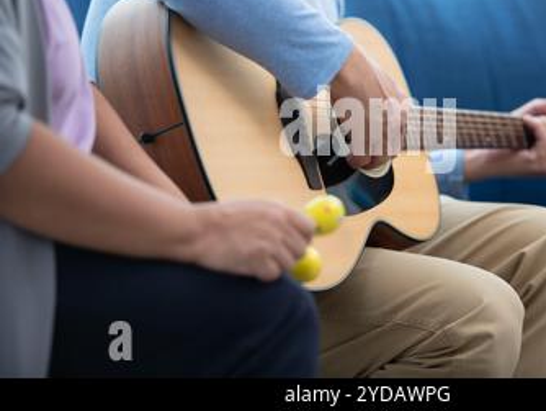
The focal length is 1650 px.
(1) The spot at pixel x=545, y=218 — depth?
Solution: roughly 265.3 cm
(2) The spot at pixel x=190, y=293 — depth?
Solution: roughly 186.1 cm
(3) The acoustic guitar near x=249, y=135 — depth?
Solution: roughly 232.1 cm
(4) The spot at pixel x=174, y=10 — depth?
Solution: roughly 230.0 cm
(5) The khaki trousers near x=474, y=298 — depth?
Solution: roughly 231.0 cm
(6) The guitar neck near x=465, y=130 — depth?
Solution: roughly 285.8 cm
